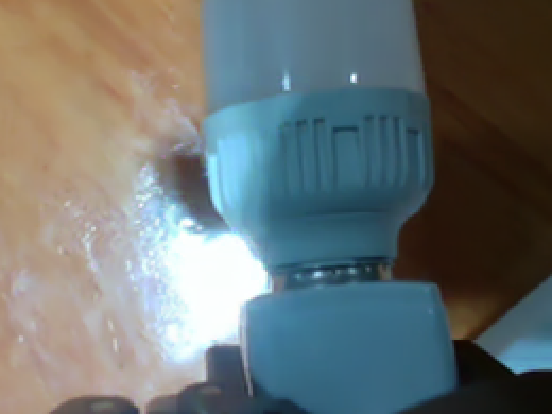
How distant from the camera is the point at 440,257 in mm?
333

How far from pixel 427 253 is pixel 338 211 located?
0.180 meters

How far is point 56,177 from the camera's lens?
12.86 inches

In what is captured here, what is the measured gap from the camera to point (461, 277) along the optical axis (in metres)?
0.334

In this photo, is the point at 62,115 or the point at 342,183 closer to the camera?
the point at 342,183

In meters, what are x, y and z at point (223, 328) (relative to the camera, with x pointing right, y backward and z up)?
(-0.018, -0.334, -0.042)

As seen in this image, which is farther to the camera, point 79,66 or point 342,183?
point 79,66

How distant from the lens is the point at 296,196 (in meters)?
0.156

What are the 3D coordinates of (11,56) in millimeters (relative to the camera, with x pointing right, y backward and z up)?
(-91, -321, 52)

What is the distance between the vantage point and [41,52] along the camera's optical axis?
32.2 centimetres

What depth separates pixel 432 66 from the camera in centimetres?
32.5

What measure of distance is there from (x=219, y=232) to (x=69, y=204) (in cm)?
5.3

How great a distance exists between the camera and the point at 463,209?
331 mm

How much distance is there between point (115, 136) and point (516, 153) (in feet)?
0.442

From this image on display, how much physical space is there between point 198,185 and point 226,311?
44mm

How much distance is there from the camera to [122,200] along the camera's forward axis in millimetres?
328
